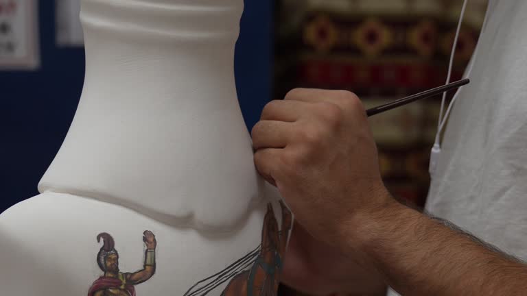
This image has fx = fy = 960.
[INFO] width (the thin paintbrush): 5mm.
